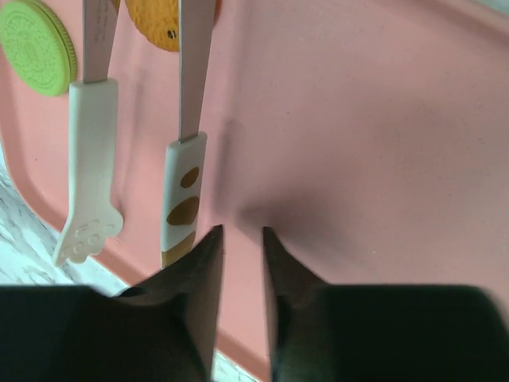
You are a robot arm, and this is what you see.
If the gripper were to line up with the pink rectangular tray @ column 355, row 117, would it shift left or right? right
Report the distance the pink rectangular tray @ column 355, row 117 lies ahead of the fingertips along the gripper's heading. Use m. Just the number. 0.010
